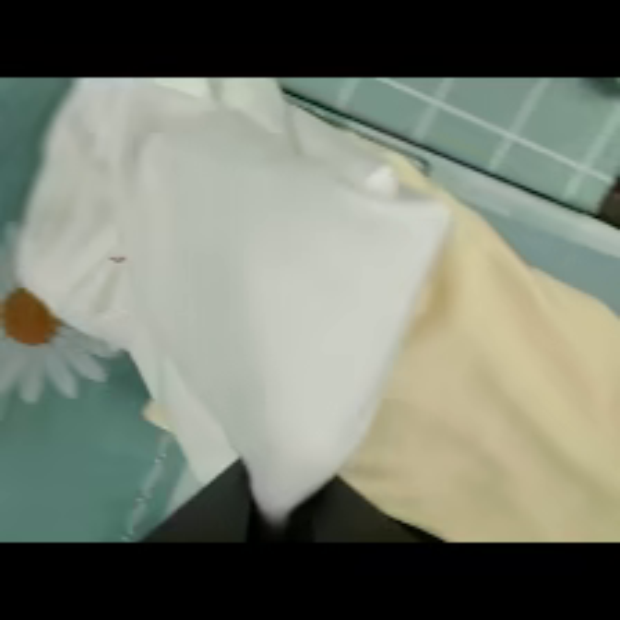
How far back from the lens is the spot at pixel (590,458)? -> ~0.457 metres
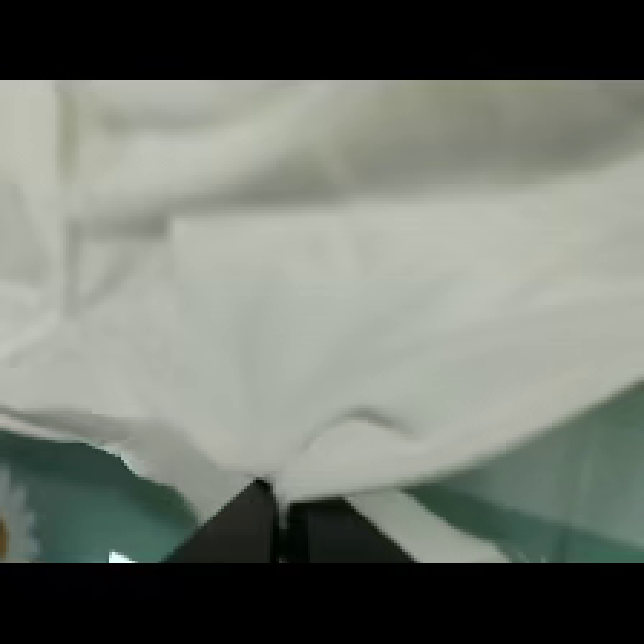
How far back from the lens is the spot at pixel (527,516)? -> ~0.267 metres
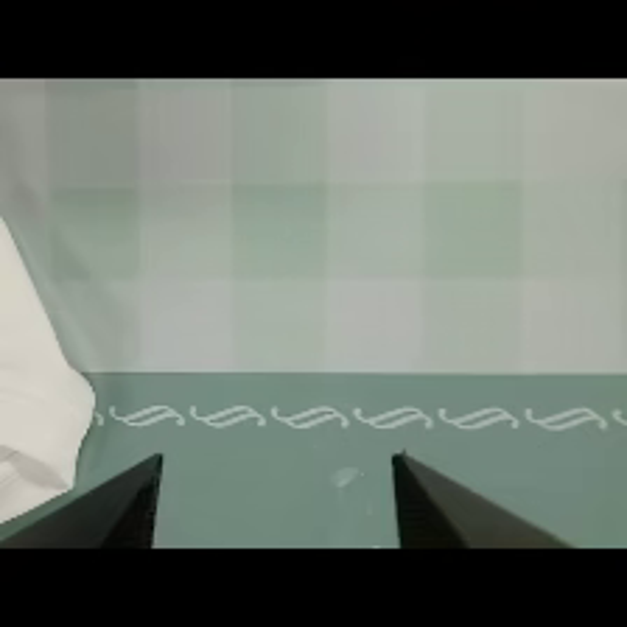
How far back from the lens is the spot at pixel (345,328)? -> ~0.276 metres
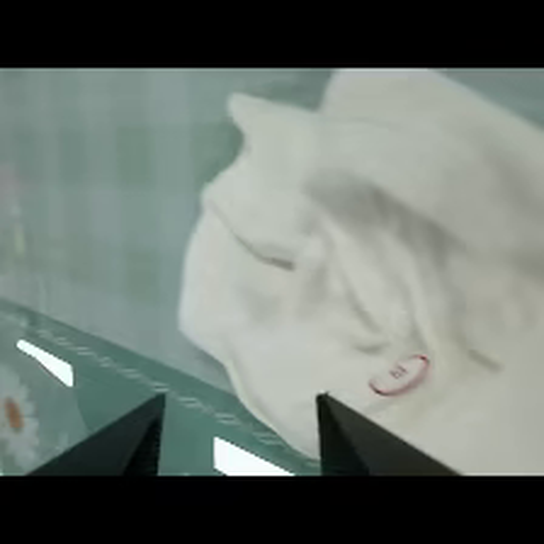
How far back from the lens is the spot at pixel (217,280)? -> ~0.352 metres
